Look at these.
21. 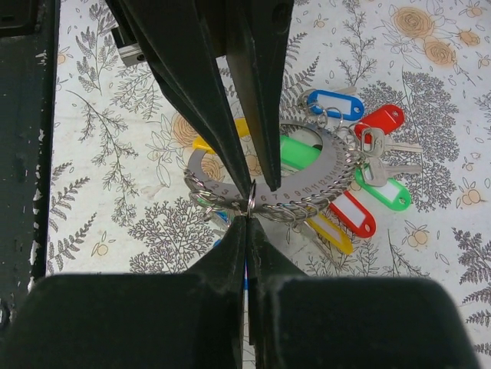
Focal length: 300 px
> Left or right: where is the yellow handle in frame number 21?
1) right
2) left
1)
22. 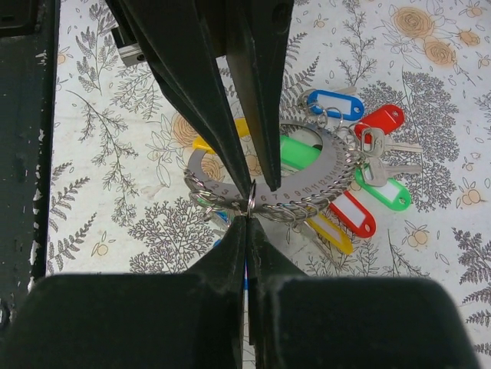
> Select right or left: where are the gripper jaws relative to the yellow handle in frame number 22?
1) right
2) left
2)
